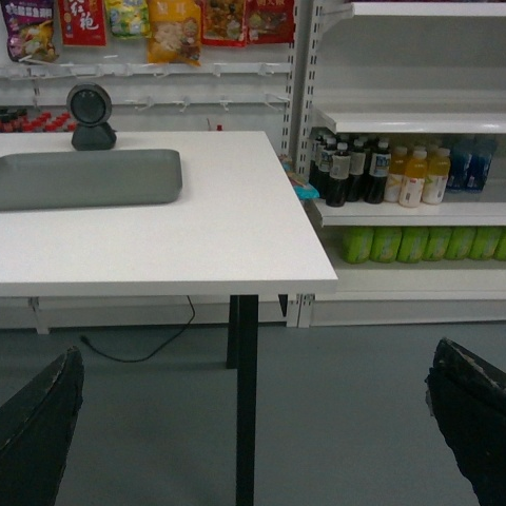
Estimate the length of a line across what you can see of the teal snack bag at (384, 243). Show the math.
True size ≈ 10.4 cm
Opposite edges: (372, 241), (399, 246)
Size in pixels = √((399 - 372)² + (246 - 241)²) = 27 px
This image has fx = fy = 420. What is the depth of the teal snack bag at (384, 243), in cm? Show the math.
Depth = focal length × true size / size in pixels = 420 × 10.4 / 27 = 161.8 cm
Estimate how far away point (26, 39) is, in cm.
133.9
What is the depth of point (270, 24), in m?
1.354
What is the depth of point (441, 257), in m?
1.616
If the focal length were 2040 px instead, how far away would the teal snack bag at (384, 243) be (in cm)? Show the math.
Depth = focal length × true size / size in pixels = 2040 × 10.4 / 27 = 785.8 cm
